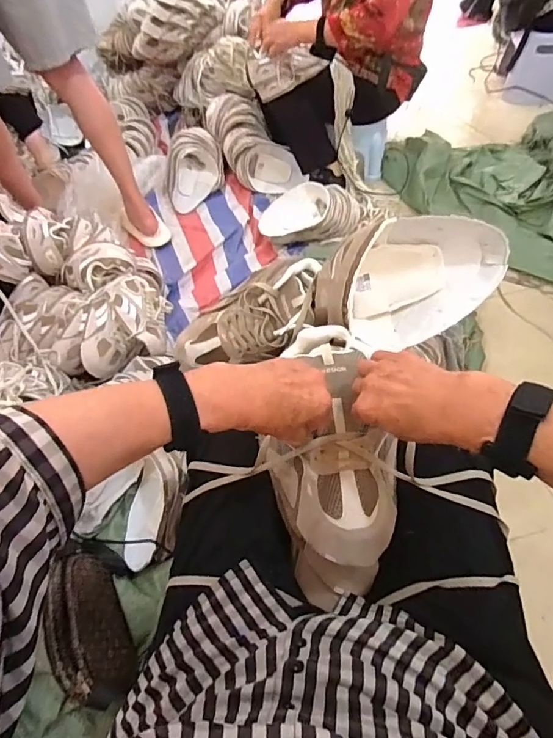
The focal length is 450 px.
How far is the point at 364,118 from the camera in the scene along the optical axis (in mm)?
1484

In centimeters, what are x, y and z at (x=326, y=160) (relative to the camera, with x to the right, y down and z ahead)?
(17.3, -72.3, 155.0)

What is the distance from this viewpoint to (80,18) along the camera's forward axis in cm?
112.9

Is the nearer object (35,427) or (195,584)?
(35,427)

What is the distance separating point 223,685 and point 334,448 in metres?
0.226

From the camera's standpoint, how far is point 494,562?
442mm

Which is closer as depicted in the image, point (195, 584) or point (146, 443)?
point (146, 443)

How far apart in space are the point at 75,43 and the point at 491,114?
5.777ft

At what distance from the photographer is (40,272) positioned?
3.809 feet

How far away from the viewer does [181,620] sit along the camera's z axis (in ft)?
1.453

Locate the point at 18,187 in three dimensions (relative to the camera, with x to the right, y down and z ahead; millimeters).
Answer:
(-840, -590, 1449)

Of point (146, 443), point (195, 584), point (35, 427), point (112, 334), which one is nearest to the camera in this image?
point (35, 427)

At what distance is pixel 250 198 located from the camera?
167.4cm

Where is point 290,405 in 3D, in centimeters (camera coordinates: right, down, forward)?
(1.2, 3.1, 37.8)

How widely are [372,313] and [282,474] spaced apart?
10.26 inches

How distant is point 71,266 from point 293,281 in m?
0.725

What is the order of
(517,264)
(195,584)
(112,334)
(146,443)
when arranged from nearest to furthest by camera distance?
(146,443)
(195,584)
(112,334)
(517,264)

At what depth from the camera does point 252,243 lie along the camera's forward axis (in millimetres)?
1490

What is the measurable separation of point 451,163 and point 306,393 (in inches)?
62.79

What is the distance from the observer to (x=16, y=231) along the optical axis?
1.056 metres

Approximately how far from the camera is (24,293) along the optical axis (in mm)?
1105

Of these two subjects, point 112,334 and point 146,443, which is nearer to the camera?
point 146,443

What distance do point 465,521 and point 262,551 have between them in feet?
0.698
